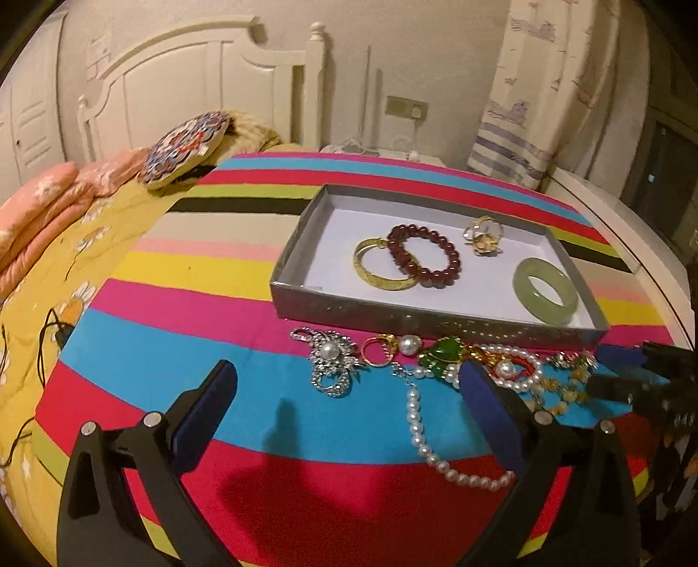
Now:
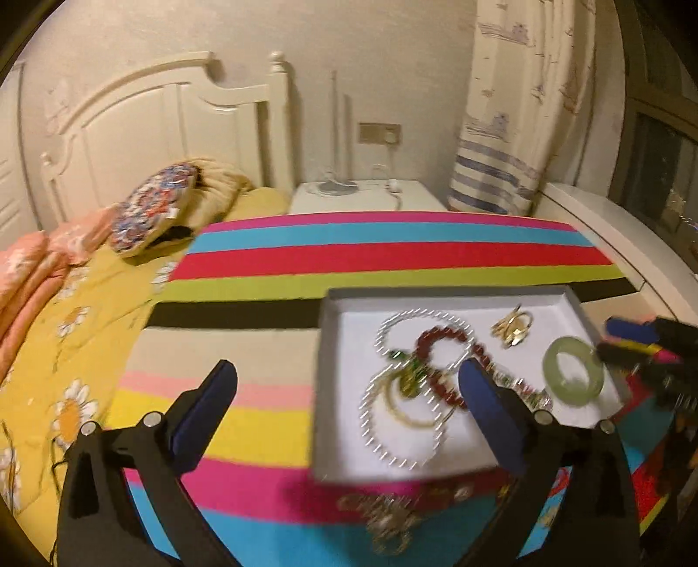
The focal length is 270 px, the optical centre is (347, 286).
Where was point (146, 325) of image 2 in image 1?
[165, 214]
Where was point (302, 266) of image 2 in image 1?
[310, 181]
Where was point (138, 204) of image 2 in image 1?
[170, 143]
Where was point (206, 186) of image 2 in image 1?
[237, 135]
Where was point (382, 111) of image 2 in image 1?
[411, 88]
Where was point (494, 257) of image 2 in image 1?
[485, 203]
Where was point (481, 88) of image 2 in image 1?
[505, 76]
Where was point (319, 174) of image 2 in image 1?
[345, 138]
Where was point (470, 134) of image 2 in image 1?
[490, 117]
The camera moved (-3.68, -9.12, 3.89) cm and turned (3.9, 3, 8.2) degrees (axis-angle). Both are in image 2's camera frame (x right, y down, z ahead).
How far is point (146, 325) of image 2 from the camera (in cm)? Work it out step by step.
Match in image 1: (165, 214)
Lens distortion: too large to triangulate
Estimated depth ≈ 25.2 cm
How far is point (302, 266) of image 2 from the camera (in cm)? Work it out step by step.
Match in image 1: (310, 181)
Lens distortion: too large to triangulate
Estimated depth ≈ 33.4 cm
